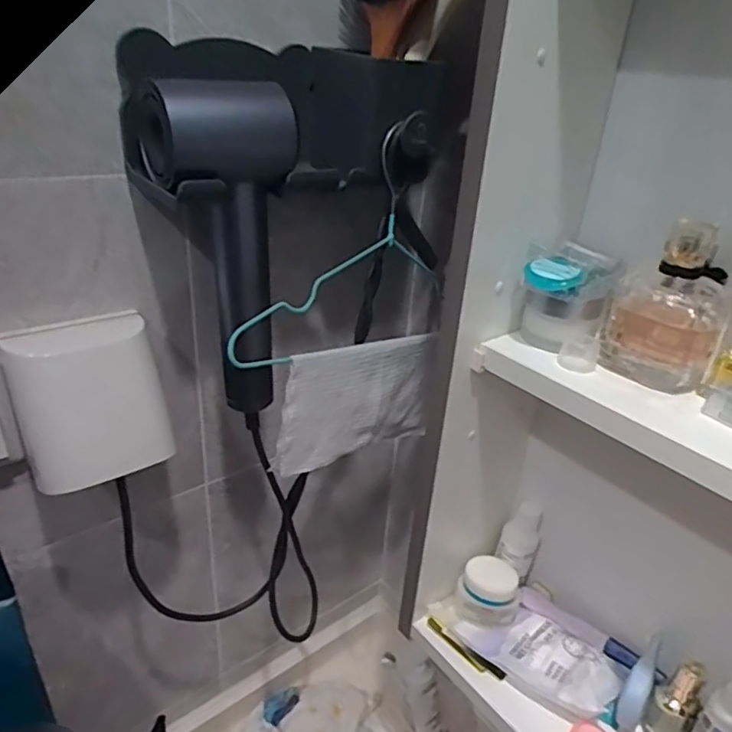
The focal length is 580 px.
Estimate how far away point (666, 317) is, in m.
0.353
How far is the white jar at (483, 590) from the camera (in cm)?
54.0
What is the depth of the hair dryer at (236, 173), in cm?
40.4
